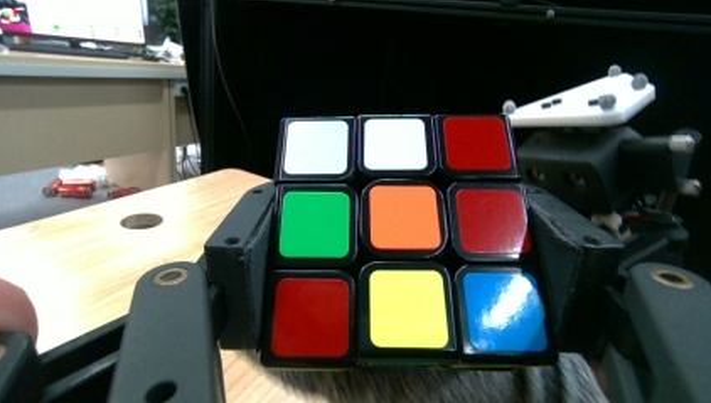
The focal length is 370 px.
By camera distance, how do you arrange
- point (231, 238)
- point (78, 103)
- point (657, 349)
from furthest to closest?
point (78, 103) > point (231, 238) > point (657, 349)

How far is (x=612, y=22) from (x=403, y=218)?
3.759 ft

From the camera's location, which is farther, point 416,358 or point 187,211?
point 187,211

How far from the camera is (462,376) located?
12.3cm

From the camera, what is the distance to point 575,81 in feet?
3.322

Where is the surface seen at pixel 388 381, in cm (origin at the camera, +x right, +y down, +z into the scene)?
(1.1, 6.2, 12.6)

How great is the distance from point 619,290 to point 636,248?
93 mm

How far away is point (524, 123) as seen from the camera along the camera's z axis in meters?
0.161

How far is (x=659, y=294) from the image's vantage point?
60mm

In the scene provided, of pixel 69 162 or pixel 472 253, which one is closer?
pixel 472 253

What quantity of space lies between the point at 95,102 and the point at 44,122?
0.657ft

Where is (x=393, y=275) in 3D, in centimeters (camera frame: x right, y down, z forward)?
(0.9, 1.7, 8.5)

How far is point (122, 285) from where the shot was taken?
0.351m

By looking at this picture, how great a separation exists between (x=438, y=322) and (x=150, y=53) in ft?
7.446

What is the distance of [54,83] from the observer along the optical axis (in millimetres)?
1355

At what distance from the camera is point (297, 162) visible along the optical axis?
9.9cm

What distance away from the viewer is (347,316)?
82mm

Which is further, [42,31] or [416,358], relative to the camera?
[42,31]

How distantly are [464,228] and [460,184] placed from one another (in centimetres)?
1.2

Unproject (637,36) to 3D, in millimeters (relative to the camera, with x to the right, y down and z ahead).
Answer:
(717, -420, 921)

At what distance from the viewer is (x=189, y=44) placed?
4.735 ft

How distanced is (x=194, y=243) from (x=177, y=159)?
1745mm

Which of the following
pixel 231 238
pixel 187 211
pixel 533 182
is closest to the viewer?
pixel 231 238
